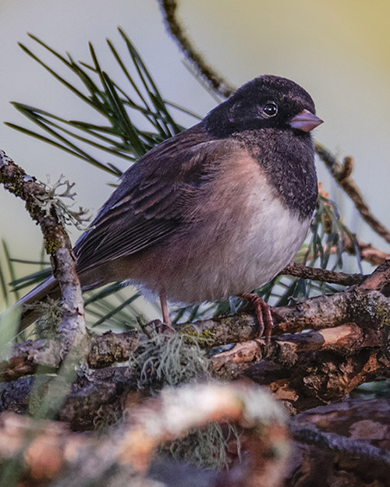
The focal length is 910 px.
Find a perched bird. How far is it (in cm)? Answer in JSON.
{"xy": [210, 204], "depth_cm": 31.0}
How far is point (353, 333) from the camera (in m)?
0.276
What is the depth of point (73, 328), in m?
0.228
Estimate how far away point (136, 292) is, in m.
0.327
